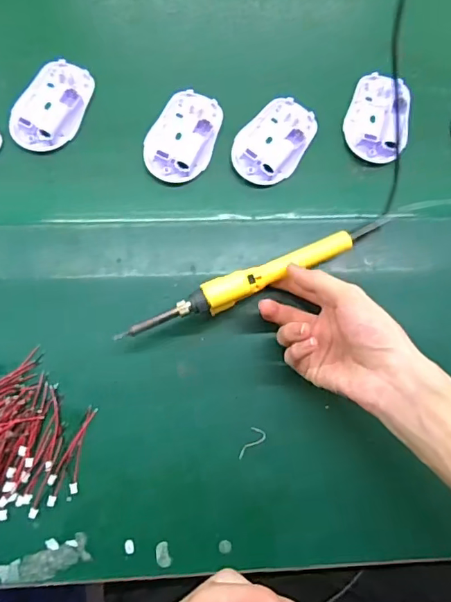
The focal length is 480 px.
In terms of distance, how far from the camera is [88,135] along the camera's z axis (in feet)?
1.47

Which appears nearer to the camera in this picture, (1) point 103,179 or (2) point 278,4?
(1) point 103,179

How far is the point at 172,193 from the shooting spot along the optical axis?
45.4 centimetres

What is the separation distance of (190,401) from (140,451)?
59 mm

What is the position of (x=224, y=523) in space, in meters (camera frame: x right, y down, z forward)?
(-0.002, 0.189, 0.416)

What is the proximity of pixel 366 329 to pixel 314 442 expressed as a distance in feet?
0.42

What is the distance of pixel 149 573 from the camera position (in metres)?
0.40

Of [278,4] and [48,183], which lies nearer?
[48,183]

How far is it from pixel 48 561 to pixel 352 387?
0.928 ft

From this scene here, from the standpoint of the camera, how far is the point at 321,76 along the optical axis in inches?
19.27

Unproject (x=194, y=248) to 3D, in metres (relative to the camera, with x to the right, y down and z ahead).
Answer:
(-0.029, -0.048, 0.441)

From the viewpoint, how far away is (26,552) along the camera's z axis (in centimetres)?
39.0

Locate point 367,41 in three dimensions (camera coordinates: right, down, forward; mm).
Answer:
(144, -265, 498)

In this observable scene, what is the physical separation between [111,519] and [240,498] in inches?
4.37

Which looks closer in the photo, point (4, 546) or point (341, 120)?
point (4, 546)

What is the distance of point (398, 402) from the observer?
35.1cm

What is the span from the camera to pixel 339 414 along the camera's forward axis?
43.3cm

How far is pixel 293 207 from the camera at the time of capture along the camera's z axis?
0.47 meters

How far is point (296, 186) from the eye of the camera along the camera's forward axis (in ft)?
1.54

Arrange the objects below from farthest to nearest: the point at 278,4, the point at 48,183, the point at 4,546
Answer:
the point at 278,4
the point at 48,183
the point at 4,546

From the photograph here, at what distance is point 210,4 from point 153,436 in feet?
1.39

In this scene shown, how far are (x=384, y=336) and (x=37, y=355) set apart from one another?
11.22 inches

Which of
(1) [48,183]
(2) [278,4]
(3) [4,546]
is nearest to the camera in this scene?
(3) [4,546]
